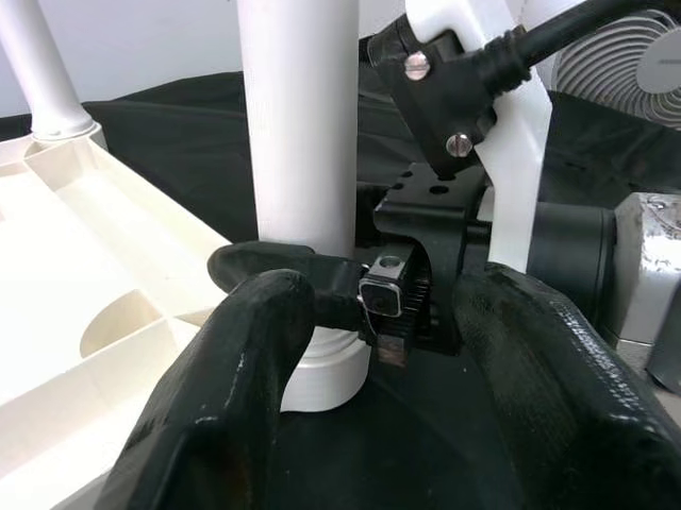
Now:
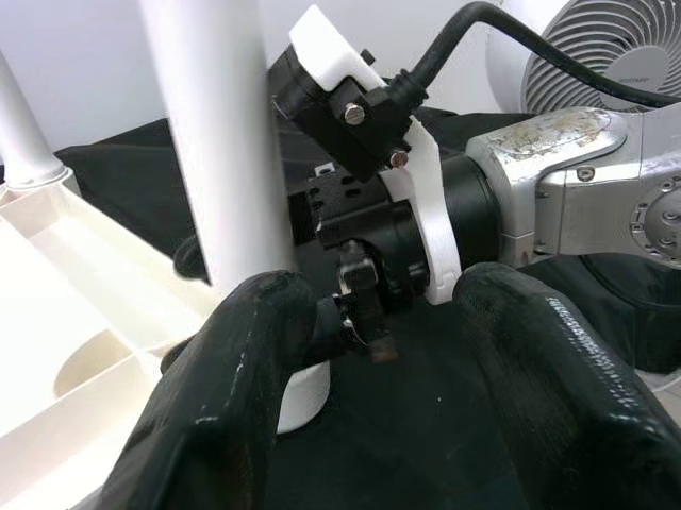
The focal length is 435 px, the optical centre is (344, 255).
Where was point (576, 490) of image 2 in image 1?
on the gripper
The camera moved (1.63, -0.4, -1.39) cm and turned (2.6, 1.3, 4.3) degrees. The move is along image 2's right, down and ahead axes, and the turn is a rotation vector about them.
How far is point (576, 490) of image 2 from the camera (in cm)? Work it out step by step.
Match in image 1: it moves with the camera, so can't triangulate
Estimated depth ≈ 6.0 cm
